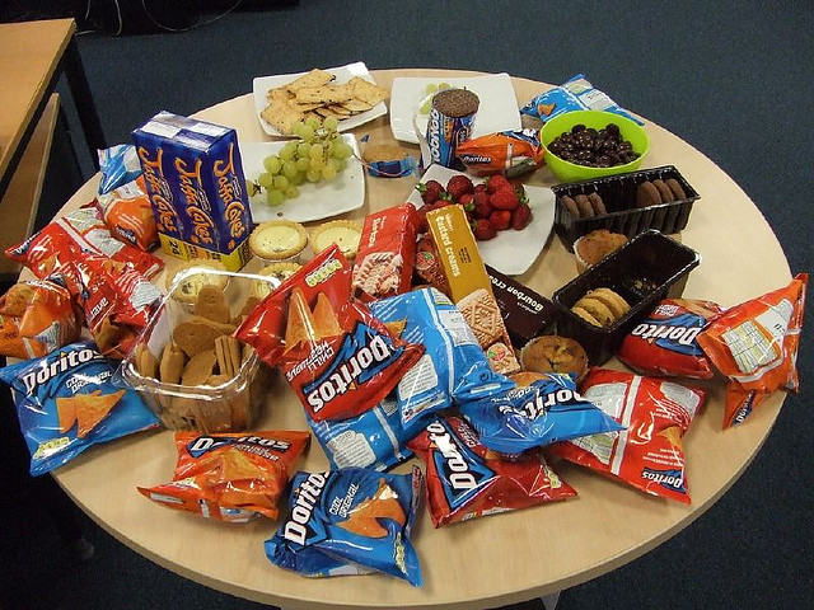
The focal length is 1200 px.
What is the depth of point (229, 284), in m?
1.44
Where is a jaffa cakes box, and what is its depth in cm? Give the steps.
Location: (196, 188)
Opposite edges: (164, 111), (229, 270)
Span in pixels = √((229 − 164)² + (270 − 111)²) = 172 px
True span ≈ 20.1 cm
Distance from the camera = focal length × true span ÷ span in pixels = 1200 × 20.1 ÷ 172 = 140.2 cm
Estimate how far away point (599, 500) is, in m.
1.22
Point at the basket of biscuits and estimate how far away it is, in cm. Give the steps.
Location: (201, 353)
Opposite edges: (191, 428), (213, 266)
Span in pixels = √((213 − 191)² + (428 − 266)²) = 163 px
True span ≈ 17.3 cm
Distance from the camera = focal length × true span ÷ span in pixels = 1200 × 17.3 ÷ 163 = 127.4 cm
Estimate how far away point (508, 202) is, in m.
1.50
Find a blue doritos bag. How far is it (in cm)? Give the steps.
Location: (536, 416)
Opposite edges: (469, 421), (611, 417)
Span in pixels = √((611 − 469)² + (421 − 417)²) = 142 px
True span ≈ 14.1 cm
Distance from the camera = focal length × true span ÷ span in pixels = 1200 × 14.1 ÷ 142 = 119.2 cm
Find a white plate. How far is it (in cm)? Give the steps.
Location: (508, 240)
Opposite edges: (421, 179), (543, 247)
Span in pixels = √((543 − 421)² + (247 − 179)²) = 140 px
True span ≈ 17.6 cm
Distance from the camera = focal length × true span ÷ span in pixels = 1200 × 17.6 ÷ 140 = 150.9 cm
